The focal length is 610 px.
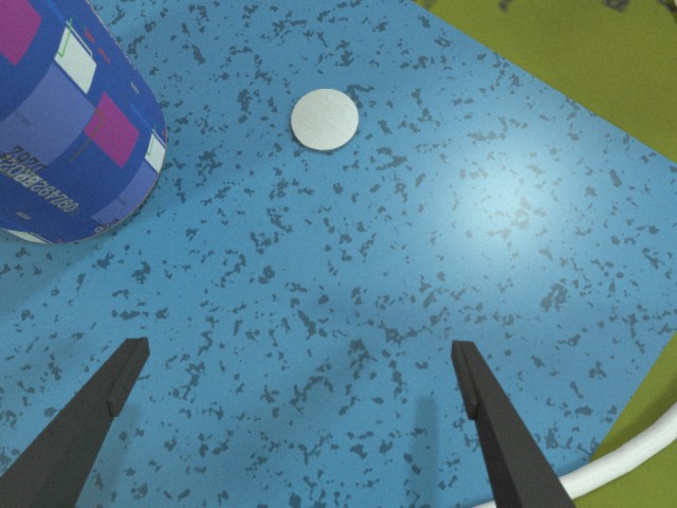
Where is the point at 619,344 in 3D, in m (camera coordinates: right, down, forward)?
(0.081, 0.026, 0.175)

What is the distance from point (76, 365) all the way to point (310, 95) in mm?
112

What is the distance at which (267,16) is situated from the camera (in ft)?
0.695

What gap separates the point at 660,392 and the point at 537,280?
1.78 inches

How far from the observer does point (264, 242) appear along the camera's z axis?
0.190 meters

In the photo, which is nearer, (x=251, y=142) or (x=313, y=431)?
(x=313, y=431)

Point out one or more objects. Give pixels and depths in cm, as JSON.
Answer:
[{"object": "coin", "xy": [325, 120], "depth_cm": 19.8}]

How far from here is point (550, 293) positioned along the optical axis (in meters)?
0.180

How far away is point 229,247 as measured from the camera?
0.191 m

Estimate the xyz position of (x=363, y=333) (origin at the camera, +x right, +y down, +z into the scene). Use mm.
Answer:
(7, 24, 181)

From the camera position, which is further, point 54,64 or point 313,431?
point 313,431

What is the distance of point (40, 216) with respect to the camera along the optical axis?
0.167 meters

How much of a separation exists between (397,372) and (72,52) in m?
0.118

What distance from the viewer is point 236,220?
0.193 metres

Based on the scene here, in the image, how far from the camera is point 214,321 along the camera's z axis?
18.5 cm

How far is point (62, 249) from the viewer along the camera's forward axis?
19.4 centimetres

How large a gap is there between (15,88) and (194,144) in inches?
3.06

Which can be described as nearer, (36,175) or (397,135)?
(36,175)
